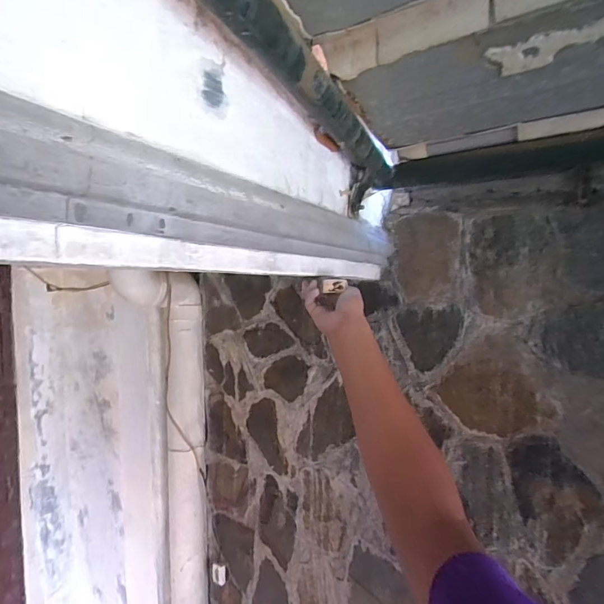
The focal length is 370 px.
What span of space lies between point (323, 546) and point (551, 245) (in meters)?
0.860

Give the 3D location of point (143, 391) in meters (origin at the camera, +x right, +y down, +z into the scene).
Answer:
(-0.473, 0.269, 1.090)

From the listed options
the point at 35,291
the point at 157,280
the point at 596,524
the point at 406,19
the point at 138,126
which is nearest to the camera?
the point at 138,126

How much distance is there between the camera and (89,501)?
5.232ft

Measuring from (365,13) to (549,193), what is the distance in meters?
0.460

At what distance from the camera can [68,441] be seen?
64.96 inches

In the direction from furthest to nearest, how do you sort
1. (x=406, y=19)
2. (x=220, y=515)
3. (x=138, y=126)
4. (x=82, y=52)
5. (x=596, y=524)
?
(x=220, y=515) → (x=596, y=524) → (x=406, y=19) → (x=138, y=126) → (x=82, y=52)

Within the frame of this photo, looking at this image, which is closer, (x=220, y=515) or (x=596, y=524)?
(x=596, y=524)

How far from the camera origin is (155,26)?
0.305 metres

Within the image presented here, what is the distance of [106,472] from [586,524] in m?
1.600

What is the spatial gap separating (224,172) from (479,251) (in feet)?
1.721

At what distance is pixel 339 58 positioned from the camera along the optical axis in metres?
0.438

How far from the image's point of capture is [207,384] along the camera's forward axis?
1.124m

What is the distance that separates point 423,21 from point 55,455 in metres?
1.985

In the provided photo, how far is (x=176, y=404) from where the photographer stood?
106.9 cm

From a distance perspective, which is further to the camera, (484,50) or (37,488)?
(37,488)

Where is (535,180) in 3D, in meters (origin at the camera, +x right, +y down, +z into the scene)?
(0.414, -0.216, 0.646)

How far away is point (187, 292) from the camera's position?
107.2cm

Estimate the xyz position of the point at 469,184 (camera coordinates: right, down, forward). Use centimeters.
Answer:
(32.6, -22.8, 70.8)

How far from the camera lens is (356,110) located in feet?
1.709

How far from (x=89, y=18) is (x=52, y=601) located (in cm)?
222.4

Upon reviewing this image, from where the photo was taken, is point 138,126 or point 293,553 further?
point 293,553

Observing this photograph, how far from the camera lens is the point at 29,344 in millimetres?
1514
